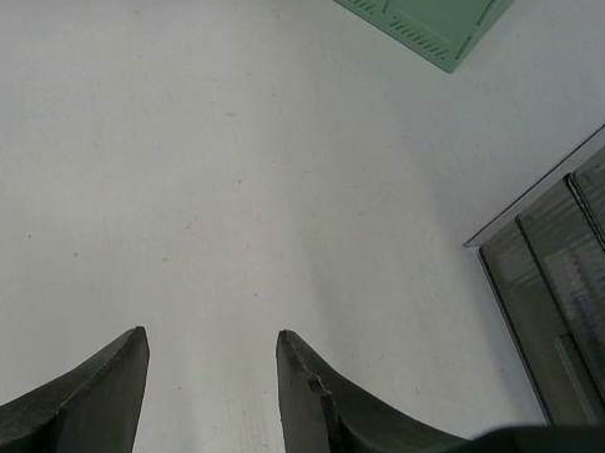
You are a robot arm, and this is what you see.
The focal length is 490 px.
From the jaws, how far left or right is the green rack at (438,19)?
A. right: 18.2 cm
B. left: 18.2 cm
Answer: A.
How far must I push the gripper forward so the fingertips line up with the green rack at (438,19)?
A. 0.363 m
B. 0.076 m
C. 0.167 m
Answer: A.
